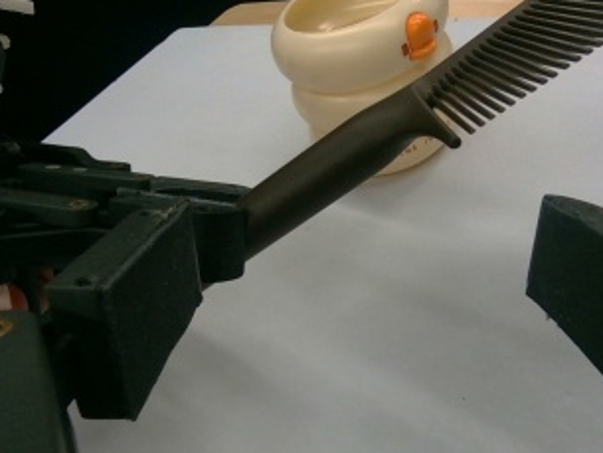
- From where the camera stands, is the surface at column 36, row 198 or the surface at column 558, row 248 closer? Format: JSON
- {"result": "surface at column 558, row 248"}
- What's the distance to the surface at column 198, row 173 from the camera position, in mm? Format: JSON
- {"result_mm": 360}
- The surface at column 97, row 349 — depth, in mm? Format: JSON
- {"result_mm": 68}
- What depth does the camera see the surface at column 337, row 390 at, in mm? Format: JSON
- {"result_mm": 200}
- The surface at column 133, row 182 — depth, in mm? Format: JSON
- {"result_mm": 158}
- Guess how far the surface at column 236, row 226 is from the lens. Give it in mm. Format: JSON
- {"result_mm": 132}
